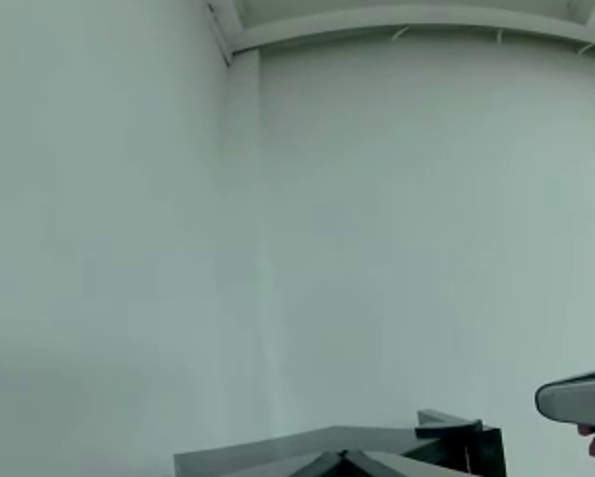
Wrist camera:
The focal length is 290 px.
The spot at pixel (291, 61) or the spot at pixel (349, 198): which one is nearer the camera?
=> the spot at pixel (349, 198)
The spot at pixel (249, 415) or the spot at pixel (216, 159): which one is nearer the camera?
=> the spot at pixel (249, 415)
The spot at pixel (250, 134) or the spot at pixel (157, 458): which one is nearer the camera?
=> the spot at pixel (157, 458)
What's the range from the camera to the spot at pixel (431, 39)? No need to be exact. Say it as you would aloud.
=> one hundred thirty-nine centimetres
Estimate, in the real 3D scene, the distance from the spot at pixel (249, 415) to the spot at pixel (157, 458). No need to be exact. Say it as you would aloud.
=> thirty centimetres
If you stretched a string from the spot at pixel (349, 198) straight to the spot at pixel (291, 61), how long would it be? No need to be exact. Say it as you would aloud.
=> ninety-one centimetres
